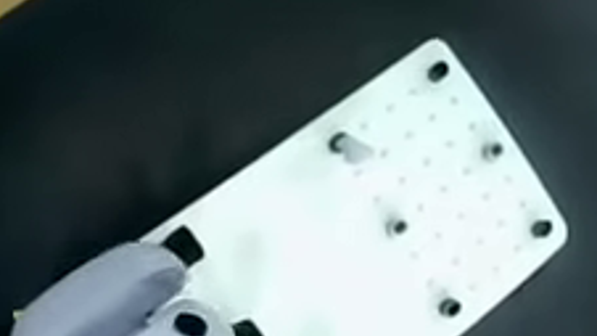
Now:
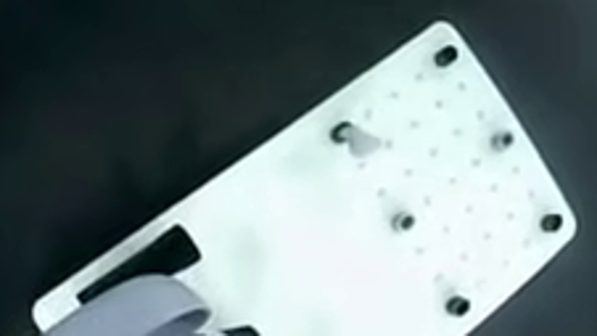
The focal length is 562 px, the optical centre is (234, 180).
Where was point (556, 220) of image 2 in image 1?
[546, 227]
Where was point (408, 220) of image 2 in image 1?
[401, 225]
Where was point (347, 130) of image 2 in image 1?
[344, 141]
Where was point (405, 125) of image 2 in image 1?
[400, 136]
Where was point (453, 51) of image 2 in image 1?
[444, 67]
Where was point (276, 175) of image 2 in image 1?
[276, 182]
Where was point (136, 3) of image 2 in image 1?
[149, 23]
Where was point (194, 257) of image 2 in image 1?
[198, 256]
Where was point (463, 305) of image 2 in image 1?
[455, 307]
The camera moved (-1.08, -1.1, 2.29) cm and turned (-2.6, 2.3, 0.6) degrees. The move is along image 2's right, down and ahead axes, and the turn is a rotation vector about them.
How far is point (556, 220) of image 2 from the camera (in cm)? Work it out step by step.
Same point in image 1: (546, 227)
Lens distortion: too large to triangulate
Estimated depth: about 30.3 cm
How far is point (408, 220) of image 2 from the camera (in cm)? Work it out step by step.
Same point in image 1: (401, 225)
Lens distortion: too large to triangulate
Estimated depth: about 29.6 cm
